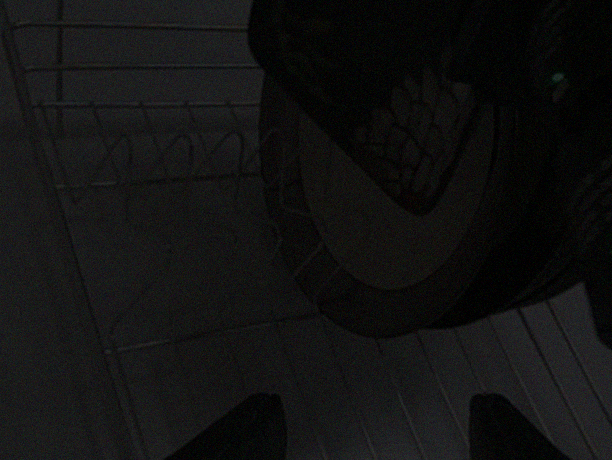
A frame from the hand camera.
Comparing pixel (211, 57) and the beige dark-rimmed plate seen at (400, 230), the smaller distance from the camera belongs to the beige dark-rimmed plate seen at (400, 230).
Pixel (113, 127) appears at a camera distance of 52.7 centimetres.
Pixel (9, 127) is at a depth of 50.1 centimetres.
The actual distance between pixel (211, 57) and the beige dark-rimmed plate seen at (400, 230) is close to 25.6 centimetres.
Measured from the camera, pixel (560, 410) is 50.7 centimetres away.
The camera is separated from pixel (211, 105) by 56.6 centimetres.
